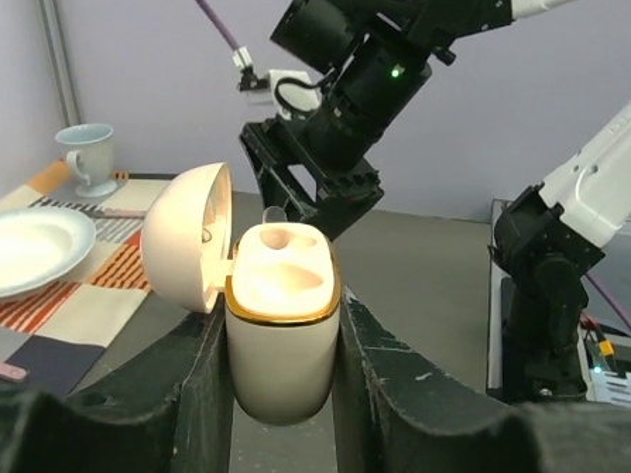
<question>Farther one, the spot at x=185, y=455 or the spot at x=606, y=113?</question>
<answer>It would be the spot at x=606, y=113.</answer>
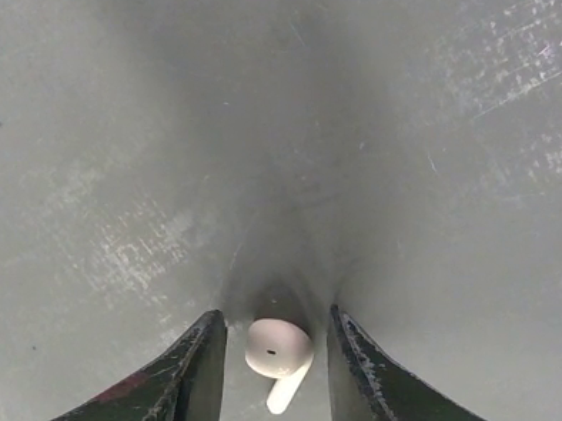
<question>Farther one, the spot at x=475, y=107 or the spot at x=271, y=287?</question>
<answer>It would be the spot at x=271, y=287.</answer>
